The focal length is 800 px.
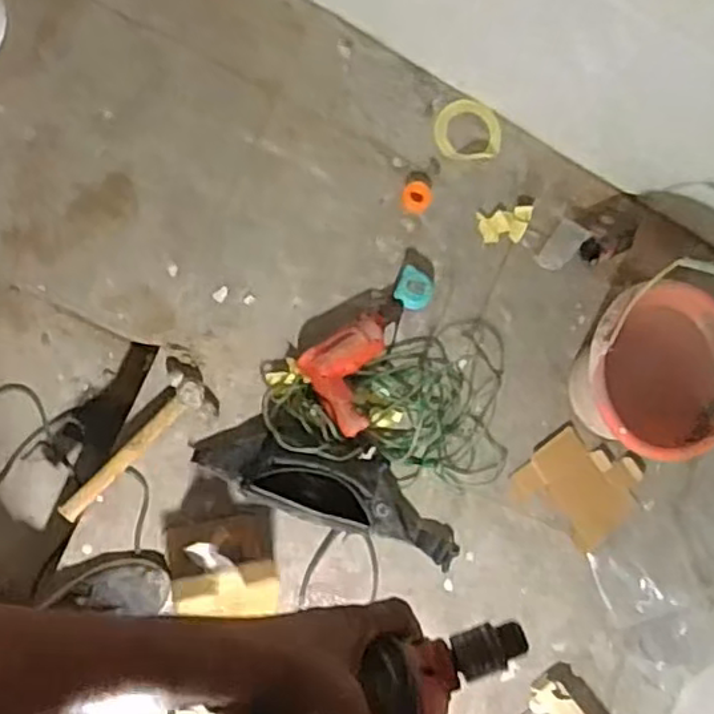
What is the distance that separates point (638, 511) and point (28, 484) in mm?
1131

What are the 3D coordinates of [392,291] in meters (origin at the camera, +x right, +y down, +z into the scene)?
(0.064, -0.106, 1.485)

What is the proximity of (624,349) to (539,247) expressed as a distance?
25.1 cm

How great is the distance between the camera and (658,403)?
1456 mm

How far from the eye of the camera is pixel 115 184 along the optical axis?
1.418 metres

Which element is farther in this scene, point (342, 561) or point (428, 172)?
point (428, 172)

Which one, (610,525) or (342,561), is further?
(610,525)

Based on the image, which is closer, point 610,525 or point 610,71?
point 610,71

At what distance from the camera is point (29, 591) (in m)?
1.320

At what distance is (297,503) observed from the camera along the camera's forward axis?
128.6 centimetres

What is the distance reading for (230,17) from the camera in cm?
150.3

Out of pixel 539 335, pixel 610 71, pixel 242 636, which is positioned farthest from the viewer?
pixel 539 335

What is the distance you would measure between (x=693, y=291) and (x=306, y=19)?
0.841m

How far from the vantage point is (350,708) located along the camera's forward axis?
42.5 cm

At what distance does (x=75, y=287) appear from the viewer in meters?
1.366

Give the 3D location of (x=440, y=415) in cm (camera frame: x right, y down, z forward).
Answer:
(15.1, 11.4, 144.9)

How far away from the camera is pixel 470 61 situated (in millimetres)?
1526

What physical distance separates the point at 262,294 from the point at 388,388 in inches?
10.93

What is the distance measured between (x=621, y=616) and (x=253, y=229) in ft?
3.218

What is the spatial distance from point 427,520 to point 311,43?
2.894 feet

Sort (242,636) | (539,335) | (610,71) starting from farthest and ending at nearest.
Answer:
(539,335) → (610,71) → (242,636)

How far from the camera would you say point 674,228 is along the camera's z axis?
5.100ft

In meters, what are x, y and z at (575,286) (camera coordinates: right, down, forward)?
(0.407, -0.119, 1.552)
